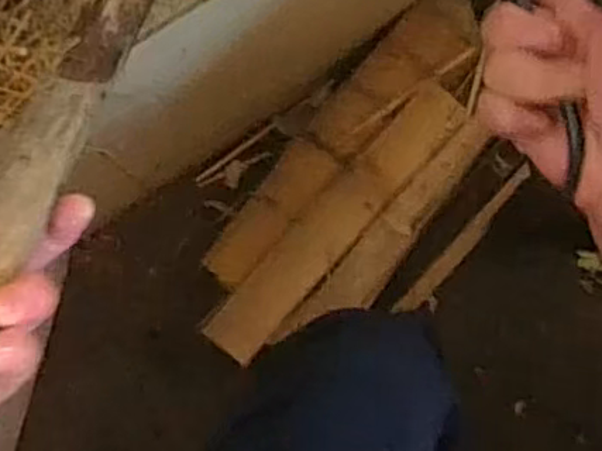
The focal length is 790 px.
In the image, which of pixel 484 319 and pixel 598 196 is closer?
pixel 598 196

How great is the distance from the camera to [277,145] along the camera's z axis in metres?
1.008

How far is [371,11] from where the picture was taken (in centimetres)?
94.0

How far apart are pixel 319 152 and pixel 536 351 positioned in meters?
0.356

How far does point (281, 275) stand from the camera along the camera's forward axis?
89.4 centimetres

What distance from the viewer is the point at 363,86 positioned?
910mm

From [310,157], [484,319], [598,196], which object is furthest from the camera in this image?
[484,319]

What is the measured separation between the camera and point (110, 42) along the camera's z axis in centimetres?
38.7

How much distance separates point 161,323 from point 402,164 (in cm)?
35.6

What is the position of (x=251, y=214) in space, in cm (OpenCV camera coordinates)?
(-5.6, -1.2, 90.0)

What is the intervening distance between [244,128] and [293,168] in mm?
139

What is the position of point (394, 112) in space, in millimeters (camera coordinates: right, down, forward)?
(105, -128, 889)

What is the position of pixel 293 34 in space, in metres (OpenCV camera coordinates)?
(-0.008, -0.230, 0.958)

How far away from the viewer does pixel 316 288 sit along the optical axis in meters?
0.900

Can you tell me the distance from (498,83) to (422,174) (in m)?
0.566

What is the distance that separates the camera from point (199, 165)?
1000mm

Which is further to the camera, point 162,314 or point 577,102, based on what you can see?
point 162,314

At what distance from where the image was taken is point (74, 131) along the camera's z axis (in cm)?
34.0

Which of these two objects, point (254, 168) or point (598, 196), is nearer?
point (598, 196)

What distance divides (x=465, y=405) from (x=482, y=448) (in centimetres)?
5.6

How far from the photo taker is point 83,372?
0.984 metres

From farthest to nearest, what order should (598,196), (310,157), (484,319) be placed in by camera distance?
(484,319) → (310,157) → (598,196)
